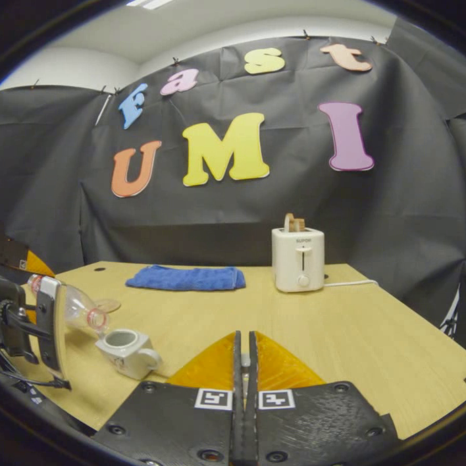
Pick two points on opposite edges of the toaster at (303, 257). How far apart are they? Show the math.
Actual span ≈ 12.4 cm
Edges: (272, 257), (324, 257)
Apparent span = 324 - 272 = 52 px
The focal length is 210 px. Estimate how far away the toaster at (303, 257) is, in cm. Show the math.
Distance = focal length * actual span / apparent span = 210 * 12.4 / 52 = 50.1 cm
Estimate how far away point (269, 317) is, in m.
0.365
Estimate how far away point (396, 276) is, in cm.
56.1
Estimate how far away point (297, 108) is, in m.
0.606
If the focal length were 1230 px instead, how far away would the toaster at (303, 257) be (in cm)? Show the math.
Distance = focal length * actual span / apparent span = 1230 * 12.4 / 52 = 293.3 cm
